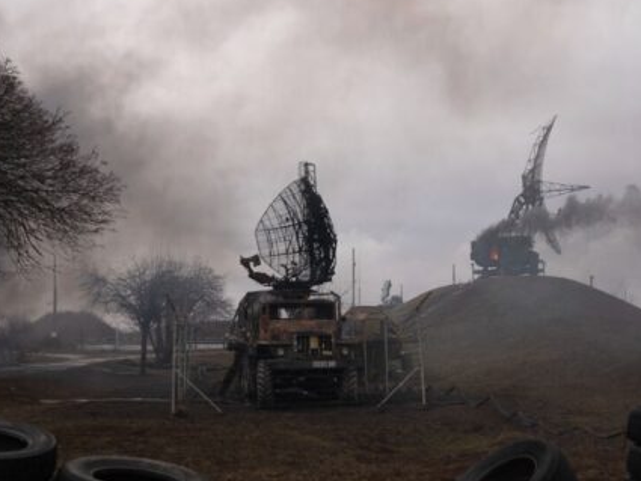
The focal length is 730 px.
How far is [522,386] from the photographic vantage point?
968 inches

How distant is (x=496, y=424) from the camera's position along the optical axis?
616 inches

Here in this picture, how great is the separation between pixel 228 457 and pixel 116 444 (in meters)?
2.31

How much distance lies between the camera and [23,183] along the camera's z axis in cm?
1420

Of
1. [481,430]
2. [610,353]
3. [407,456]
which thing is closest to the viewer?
[407,456]

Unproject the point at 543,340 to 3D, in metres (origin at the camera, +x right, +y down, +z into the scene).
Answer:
(11.83, 5.31, 38.88)

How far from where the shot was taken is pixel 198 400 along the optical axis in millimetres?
20784

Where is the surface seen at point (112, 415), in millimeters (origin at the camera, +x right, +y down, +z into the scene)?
(-4876, 4104, 16680)

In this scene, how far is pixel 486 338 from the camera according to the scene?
44.5 m

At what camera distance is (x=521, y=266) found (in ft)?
218

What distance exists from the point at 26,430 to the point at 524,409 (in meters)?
15.3

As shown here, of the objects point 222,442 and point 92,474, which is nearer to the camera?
point 92,474

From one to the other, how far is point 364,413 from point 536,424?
13.8ft

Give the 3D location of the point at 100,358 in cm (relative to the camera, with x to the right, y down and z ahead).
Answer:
(-1935, 1036, 6273)

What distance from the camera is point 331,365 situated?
19.1m

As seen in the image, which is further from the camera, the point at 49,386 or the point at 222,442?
the point at 49,386

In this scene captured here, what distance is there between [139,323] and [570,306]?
99.8ft

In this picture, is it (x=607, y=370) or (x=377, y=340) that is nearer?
(x=377, y=340)

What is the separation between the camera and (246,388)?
69.0 feet

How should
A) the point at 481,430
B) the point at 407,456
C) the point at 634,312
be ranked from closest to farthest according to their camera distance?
the point at 407,456 < the point at 481,430 < the point at 634,312

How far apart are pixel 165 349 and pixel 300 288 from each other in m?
26.2

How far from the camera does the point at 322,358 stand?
1934cm

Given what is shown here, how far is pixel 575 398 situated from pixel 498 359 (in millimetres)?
14652
